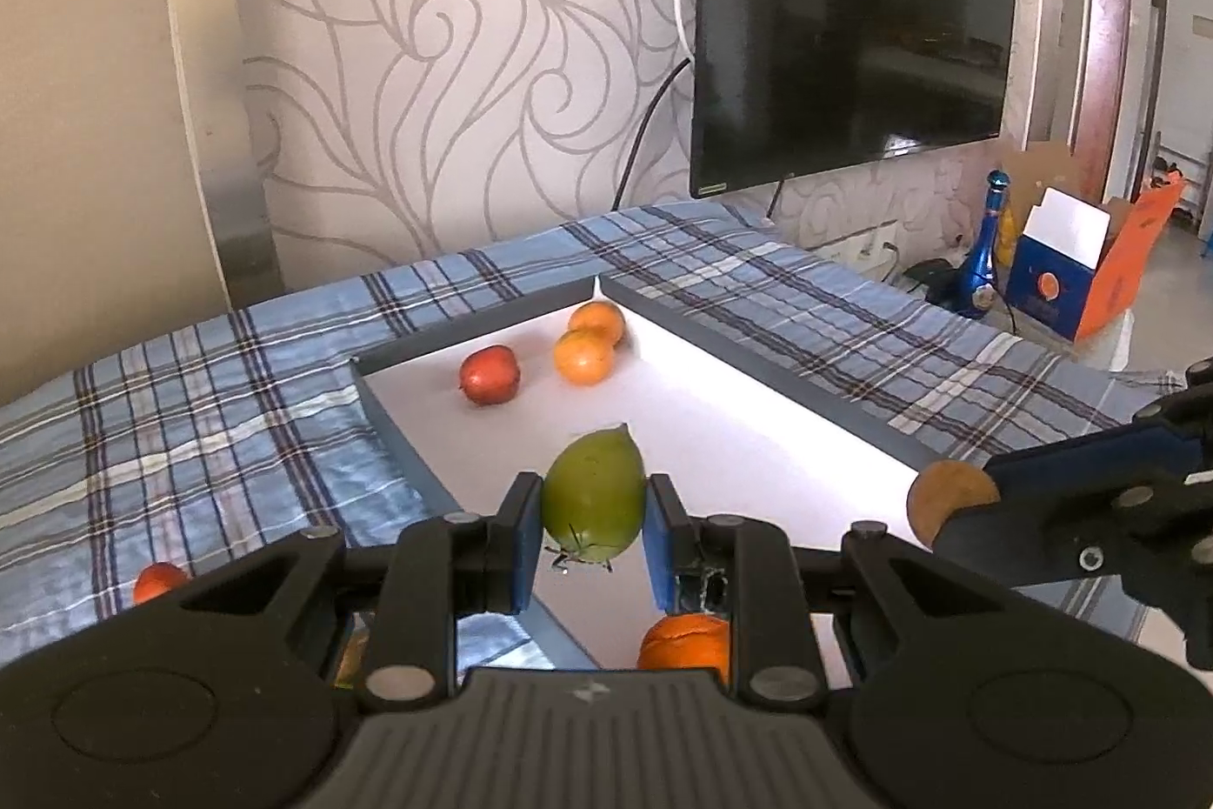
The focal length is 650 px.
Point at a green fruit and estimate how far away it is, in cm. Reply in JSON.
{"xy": [594, 506], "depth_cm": 14.6}
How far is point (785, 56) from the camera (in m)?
0.711
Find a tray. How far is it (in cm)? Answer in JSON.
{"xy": [779, 371], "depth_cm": 32.2}
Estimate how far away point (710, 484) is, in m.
0.307
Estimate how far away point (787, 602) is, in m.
0.078
